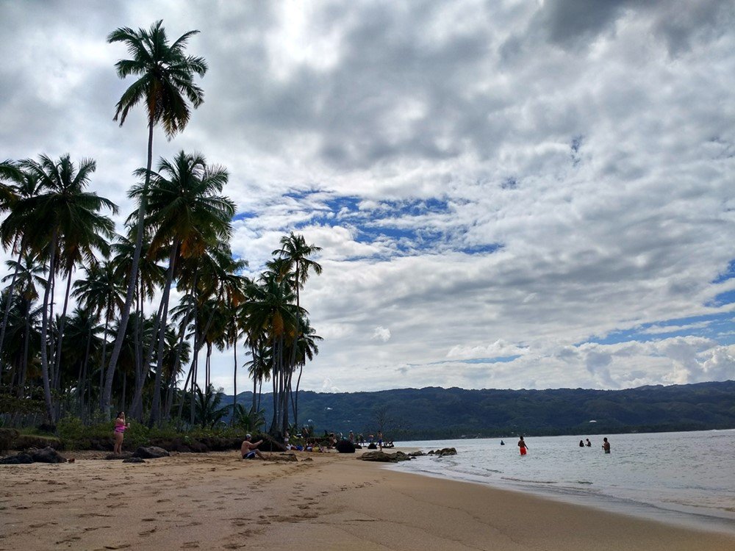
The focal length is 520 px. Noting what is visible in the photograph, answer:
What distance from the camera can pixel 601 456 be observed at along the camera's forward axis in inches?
1337

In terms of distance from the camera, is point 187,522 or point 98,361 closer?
point 187,522

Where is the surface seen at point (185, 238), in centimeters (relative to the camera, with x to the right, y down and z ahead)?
(-817, -167, 2320)

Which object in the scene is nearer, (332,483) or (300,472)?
(332,483)

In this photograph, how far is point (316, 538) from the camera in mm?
4914

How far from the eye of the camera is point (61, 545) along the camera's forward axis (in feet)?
13.7

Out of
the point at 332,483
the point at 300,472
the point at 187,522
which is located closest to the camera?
the point at 187,522

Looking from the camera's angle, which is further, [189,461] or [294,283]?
[294,283]

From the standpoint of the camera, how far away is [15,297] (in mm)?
39219

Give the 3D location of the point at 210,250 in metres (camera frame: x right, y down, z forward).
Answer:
(-9.50, -1.49, 31.28)

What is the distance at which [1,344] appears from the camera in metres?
26.7

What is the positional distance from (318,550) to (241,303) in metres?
35.5

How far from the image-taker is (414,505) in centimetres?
802

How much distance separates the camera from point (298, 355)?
49.1 m

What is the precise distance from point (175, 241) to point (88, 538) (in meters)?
21.1

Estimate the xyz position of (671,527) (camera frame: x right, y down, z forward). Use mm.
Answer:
(4145, 3443, 7047)

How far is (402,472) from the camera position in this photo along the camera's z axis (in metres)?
18.9

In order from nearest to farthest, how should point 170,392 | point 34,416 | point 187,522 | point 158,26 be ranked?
point 187,522 → point 158,26 → point 170,392 → point 34,416

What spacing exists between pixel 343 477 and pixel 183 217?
14851 mm

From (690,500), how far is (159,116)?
24363mm

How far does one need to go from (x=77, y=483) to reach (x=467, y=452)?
4523 centimetres

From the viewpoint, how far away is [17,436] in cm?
1576

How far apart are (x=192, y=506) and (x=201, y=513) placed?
1.57 feet
